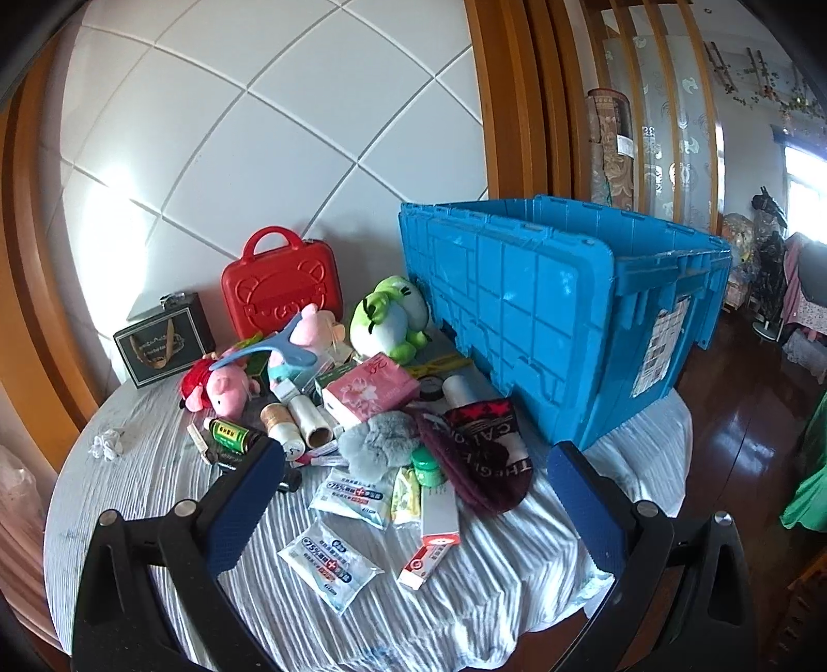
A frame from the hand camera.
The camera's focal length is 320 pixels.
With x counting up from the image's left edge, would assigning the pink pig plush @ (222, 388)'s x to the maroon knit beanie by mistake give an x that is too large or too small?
too small
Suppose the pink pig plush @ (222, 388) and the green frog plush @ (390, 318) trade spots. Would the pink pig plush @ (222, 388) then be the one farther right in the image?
yes
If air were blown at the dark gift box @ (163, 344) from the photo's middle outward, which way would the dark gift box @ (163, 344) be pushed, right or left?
left
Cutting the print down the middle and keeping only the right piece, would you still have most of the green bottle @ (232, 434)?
no
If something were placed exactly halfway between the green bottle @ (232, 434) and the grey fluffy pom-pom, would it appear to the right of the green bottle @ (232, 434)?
yes
